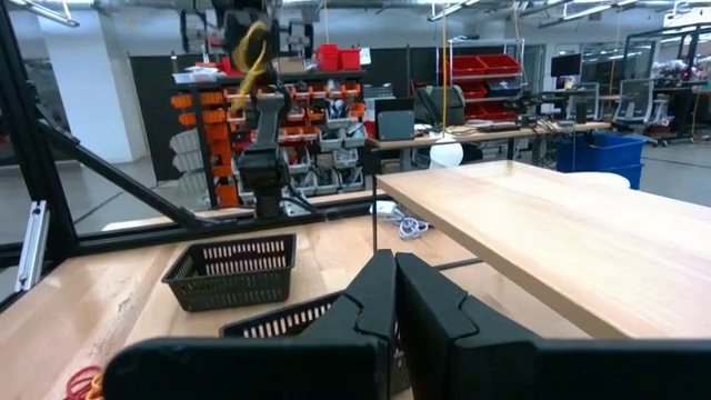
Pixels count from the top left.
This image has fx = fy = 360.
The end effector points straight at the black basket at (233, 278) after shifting 6.3 inches left and 7.1 inches down.
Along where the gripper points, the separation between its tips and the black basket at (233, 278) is 10.8 inches.
